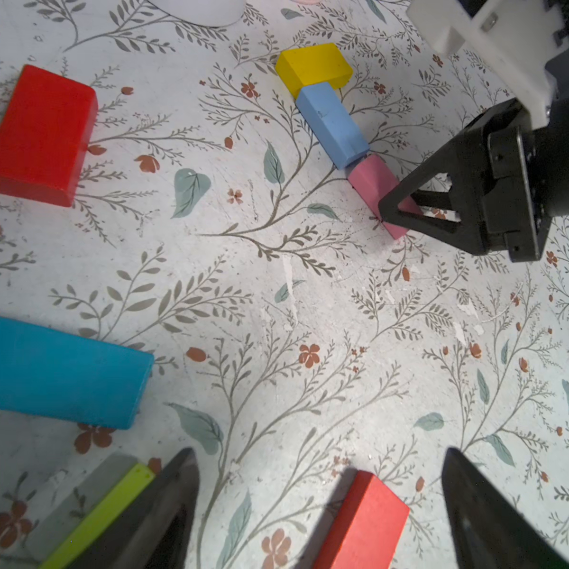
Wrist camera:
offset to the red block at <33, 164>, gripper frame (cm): left: 12.7 / up: 6.9 / forward: 8.6
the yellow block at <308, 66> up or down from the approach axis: up
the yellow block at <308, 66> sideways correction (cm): left: 0.8
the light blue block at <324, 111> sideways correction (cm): right: 0.4
